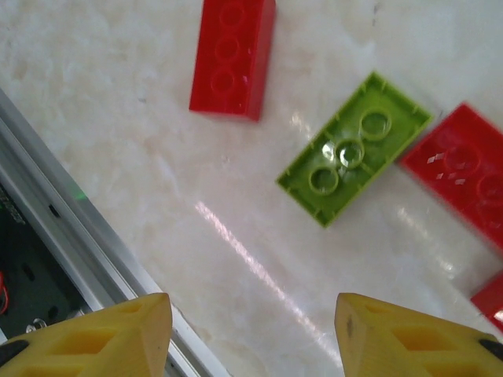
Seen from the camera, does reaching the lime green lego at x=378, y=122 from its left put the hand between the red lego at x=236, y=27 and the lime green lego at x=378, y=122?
Yes
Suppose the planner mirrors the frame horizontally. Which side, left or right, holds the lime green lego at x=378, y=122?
Left
